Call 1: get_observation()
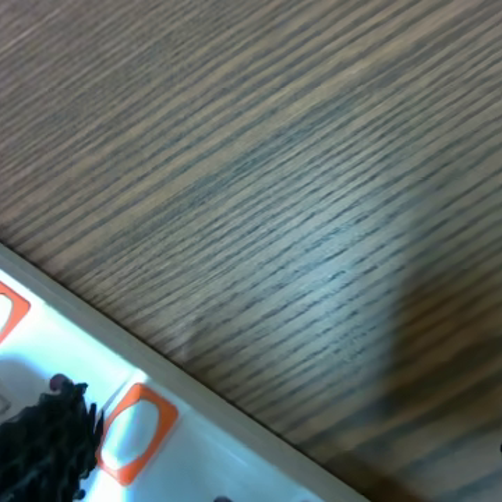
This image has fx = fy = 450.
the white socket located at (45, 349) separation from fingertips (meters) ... 0.08
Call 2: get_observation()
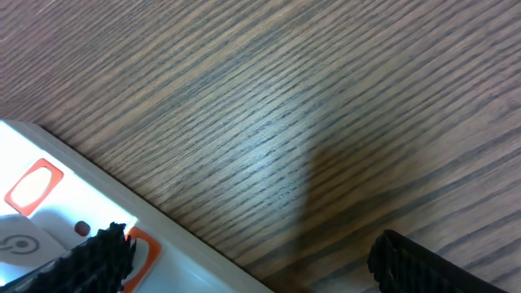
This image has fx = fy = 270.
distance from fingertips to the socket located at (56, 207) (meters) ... 0.08
